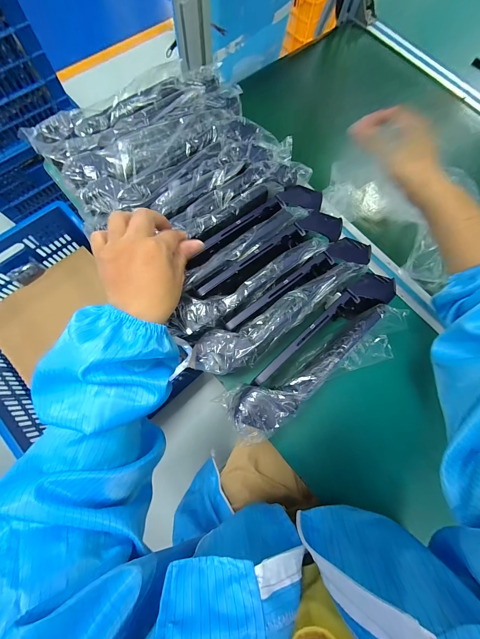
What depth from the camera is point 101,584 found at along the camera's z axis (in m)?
0.174

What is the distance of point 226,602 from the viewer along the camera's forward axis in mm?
165

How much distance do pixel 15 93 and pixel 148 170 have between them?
79.6 cm

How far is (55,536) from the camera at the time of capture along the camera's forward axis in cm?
20.5

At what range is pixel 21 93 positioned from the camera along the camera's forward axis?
74.8 cm

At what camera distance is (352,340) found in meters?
0.300

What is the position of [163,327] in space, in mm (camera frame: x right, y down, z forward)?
(-74, 7, 249)

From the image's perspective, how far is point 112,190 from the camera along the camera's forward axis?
32.4 centimetres

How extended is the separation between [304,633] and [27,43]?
121.5 cm

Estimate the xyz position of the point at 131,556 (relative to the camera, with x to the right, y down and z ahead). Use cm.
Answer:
(-9.3, 20.3, 22.1)

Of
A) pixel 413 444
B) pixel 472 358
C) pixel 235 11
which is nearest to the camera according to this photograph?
pixel 472 358

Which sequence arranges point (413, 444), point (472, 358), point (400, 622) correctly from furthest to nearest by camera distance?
1. point (413, 444)
2. point (472, 358)
3. point (400, 622)

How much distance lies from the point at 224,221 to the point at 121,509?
33.2 cm

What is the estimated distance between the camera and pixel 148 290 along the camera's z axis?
241 mm

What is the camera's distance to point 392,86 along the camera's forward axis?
2.080ft

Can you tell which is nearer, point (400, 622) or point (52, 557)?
point (400, 622)

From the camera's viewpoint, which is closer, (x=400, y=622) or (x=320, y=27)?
(x=400, y=622)

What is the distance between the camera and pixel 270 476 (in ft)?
1.478

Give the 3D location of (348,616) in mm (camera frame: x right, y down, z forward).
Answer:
(67, 182, 158)

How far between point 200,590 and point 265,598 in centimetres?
4.3

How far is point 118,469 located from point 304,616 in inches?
7.29

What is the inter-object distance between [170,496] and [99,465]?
2.643 ft

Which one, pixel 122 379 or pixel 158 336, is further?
pixel 158 336
